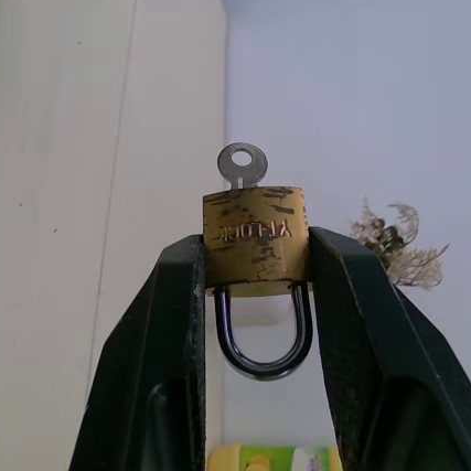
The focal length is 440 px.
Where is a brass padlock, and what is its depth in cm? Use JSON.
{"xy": [256, 233], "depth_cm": 9.4}
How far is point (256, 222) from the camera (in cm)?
9.5
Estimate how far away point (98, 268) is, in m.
0.319
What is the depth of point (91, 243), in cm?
31.1
